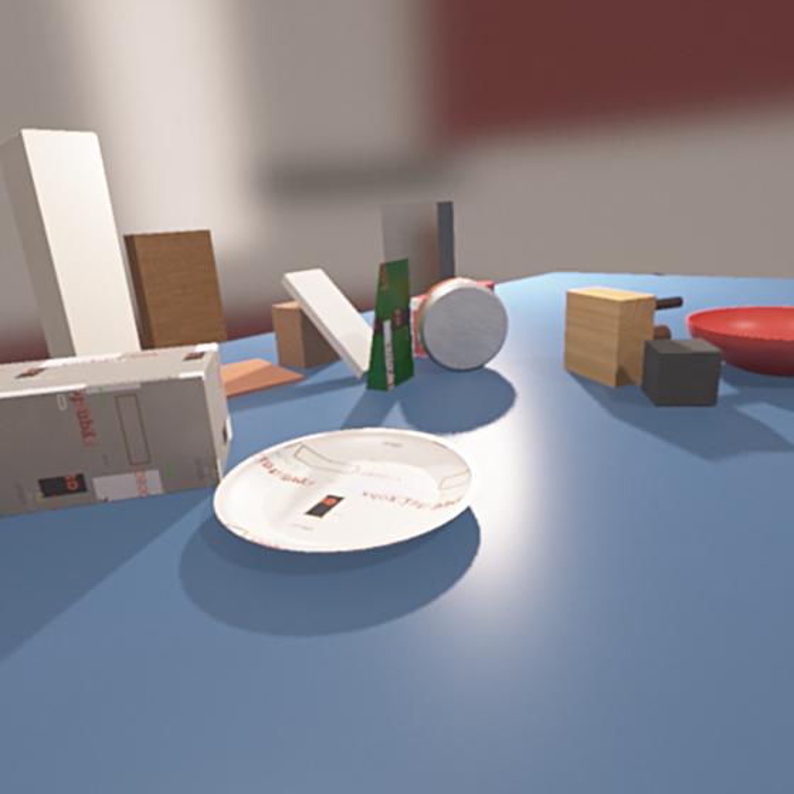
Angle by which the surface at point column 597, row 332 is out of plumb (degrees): 0°
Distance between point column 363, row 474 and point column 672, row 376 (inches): 9.4 inches
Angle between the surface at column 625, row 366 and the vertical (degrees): 0°
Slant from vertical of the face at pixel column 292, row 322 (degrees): 1°
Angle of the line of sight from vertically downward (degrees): 72°
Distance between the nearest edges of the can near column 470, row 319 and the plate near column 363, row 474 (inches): 6.8 inches
